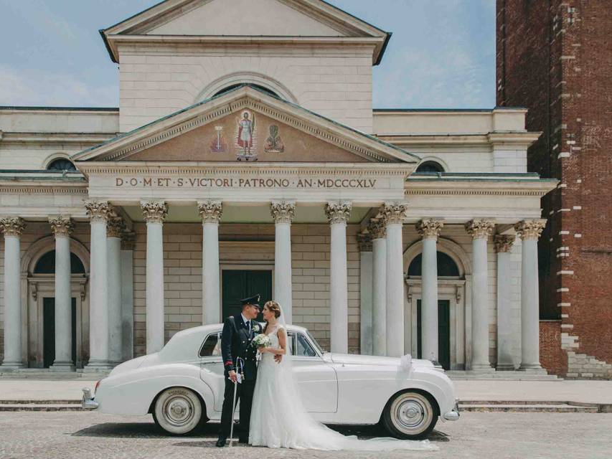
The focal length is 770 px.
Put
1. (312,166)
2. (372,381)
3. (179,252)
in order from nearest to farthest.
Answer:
(372,381)
(312,166)
(179,252)

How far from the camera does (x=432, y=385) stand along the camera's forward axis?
41.4 feet

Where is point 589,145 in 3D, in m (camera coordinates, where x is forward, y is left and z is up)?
(32.04, -11.86, 3.50)

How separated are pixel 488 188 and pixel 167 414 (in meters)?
18.8

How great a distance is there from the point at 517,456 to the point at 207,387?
16.6 feet

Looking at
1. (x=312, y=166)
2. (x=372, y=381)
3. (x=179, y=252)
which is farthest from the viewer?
(x=179, y=252)

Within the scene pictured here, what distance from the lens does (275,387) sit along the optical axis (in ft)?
38.2

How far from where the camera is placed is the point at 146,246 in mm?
28556

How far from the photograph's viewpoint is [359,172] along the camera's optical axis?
87.3 feet

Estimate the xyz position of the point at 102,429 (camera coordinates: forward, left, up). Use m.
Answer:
(13.84, 3.67, -3.61)

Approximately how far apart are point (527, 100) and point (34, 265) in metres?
23.6

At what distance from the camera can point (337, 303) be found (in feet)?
86.8

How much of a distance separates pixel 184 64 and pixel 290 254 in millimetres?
10462

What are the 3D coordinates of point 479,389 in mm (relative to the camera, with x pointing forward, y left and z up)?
(22572, -5116, -4704)

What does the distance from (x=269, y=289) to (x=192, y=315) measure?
333 cm

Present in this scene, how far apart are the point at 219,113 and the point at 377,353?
34.6 feet

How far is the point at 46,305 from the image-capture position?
103 ft

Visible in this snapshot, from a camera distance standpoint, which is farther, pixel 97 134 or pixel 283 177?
pixel 97 134

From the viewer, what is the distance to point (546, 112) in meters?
33.9

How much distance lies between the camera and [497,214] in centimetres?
2883

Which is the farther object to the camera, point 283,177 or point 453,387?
point 283,177

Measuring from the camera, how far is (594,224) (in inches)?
1248

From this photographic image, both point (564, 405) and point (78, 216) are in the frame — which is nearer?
point (564, 405)
